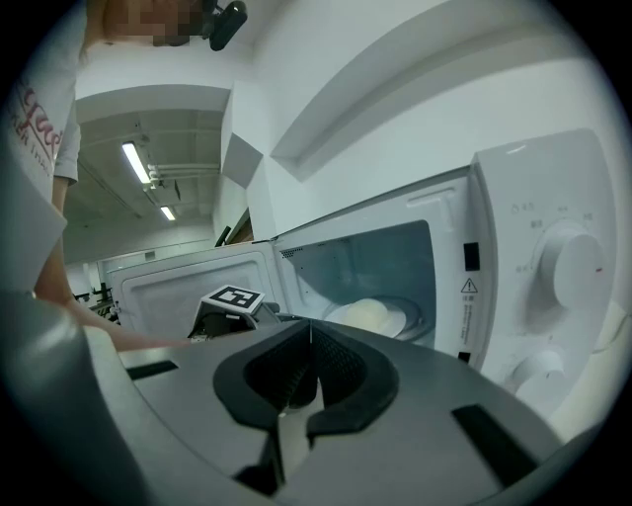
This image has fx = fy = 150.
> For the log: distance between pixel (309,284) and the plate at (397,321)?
About 9.2in
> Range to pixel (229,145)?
About 25.8in
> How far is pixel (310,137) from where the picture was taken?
About 24.3in
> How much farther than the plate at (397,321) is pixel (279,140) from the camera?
About 14.4in
